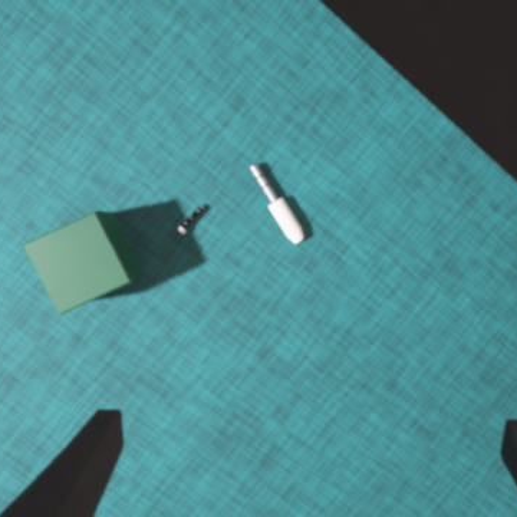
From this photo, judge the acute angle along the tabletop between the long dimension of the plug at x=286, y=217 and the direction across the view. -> 57 degrees
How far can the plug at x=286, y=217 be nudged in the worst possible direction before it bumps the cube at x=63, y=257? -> 0.099 m
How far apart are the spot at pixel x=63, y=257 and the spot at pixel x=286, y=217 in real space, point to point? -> 0.146 m
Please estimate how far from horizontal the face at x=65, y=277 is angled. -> 0 degrees
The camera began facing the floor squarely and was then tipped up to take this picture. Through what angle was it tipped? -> 6 degrees
